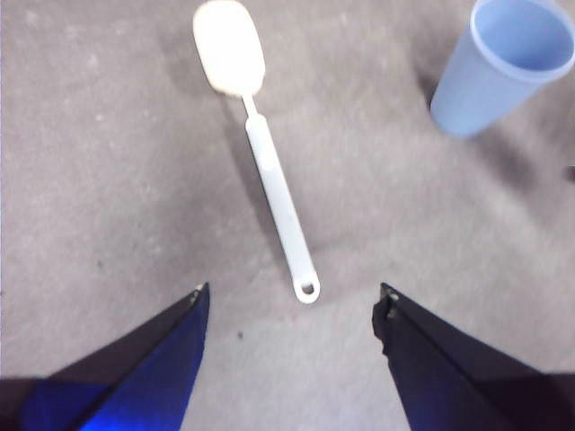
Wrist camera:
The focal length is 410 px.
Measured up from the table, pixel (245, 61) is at 0.038 m.
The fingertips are 0.193 m off the table.
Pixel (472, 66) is 0.085 m above the table.
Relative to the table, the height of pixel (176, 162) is 0.000 m.
